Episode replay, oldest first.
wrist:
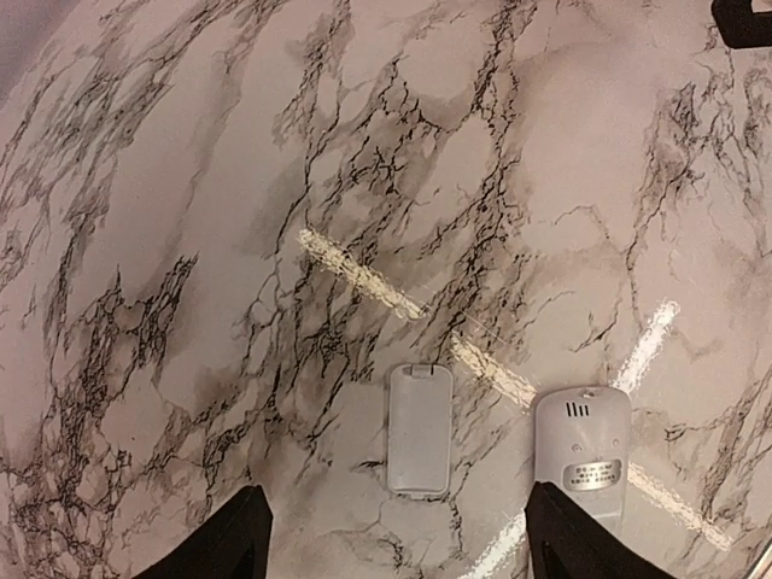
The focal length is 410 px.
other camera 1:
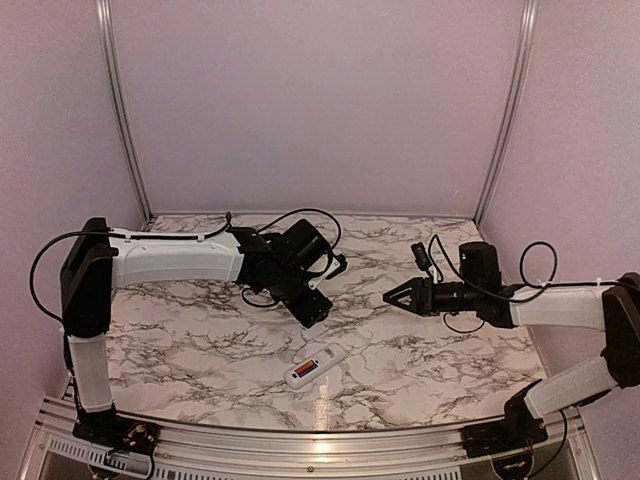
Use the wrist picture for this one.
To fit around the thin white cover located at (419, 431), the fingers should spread 1 inch.
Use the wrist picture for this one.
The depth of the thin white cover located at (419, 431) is 7 inches.
